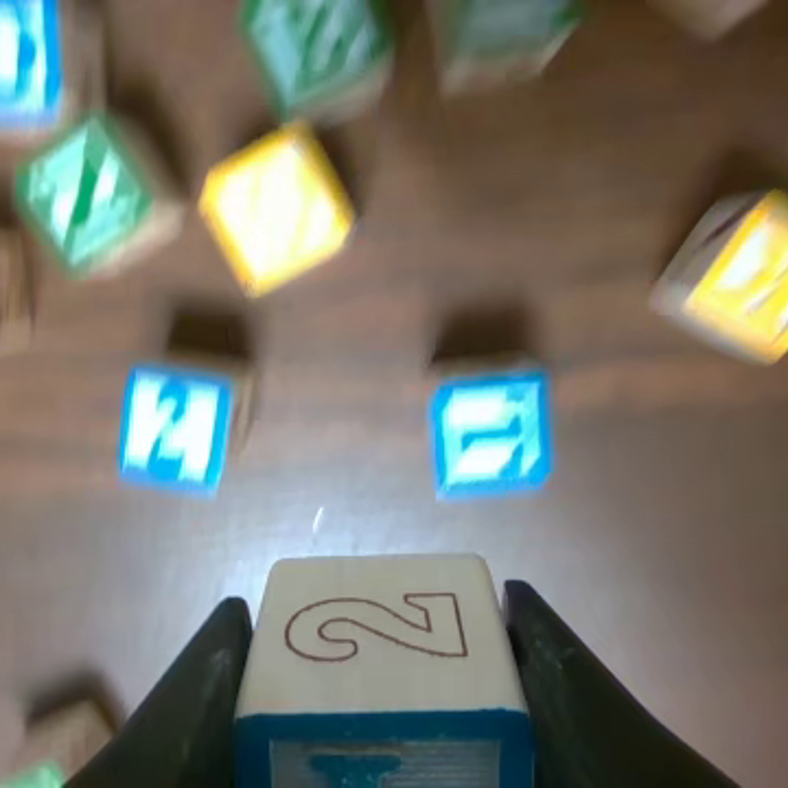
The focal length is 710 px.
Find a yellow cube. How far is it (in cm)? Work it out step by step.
Pixel: (274, 206)
Endpoints: (245, 150), (309, 267)
Apparent size = √((309 − 245)² + (267 − 150)²) = 133 px
Real size ≈ 3.4 cm
Depth = focal length × real size / apparent size = 710 × 3.4 / 133 = 18.2 cm
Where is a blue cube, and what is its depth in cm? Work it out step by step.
Pixel: (493, 449)
Endpoints: (487, 375), (496, 493)
Apparent size = √((496 − 487)² + (493 − 375)²) = 118 px
Real size ≈ 3.3 cm
Depth = focal length × real size / apparent size = 710 × 3.3 / 118 = 19.9 cm
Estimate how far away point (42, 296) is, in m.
0.223
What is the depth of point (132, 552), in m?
0.239
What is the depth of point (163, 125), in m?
0.211
